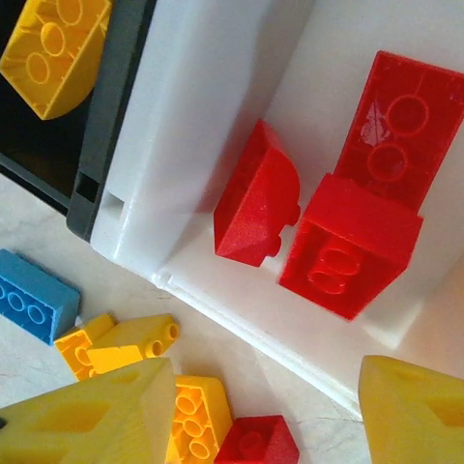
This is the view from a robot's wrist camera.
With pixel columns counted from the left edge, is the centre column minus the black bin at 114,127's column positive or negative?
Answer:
positive
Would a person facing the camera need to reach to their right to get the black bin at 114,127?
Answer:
yes
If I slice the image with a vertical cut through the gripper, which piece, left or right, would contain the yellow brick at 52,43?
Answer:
left
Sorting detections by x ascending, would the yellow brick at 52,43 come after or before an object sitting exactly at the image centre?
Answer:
before
